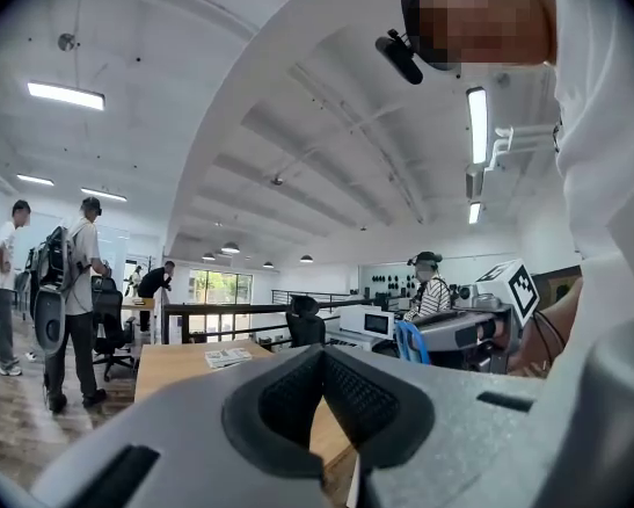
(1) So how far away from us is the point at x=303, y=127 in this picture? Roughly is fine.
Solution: Approximately 2.49 m.
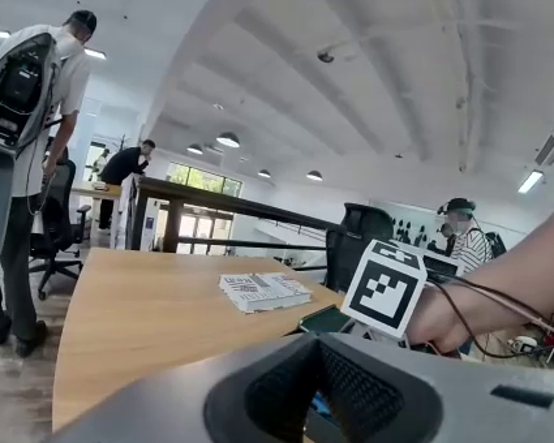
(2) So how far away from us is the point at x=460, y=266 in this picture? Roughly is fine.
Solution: Approximately 0.95 m.
